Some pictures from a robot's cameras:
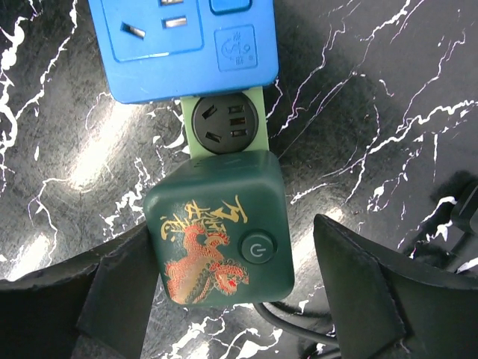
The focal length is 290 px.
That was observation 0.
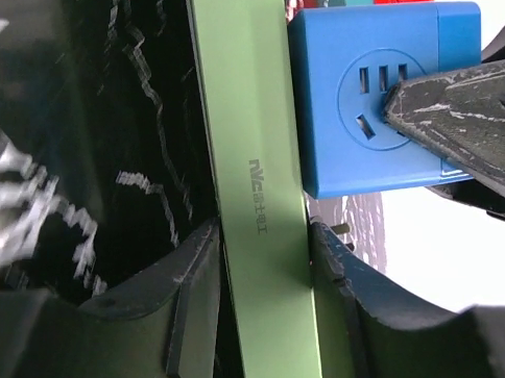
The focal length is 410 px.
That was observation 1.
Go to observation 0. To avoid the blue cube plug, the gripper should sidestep right.
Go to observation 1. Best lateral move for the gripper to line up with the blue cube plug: right.
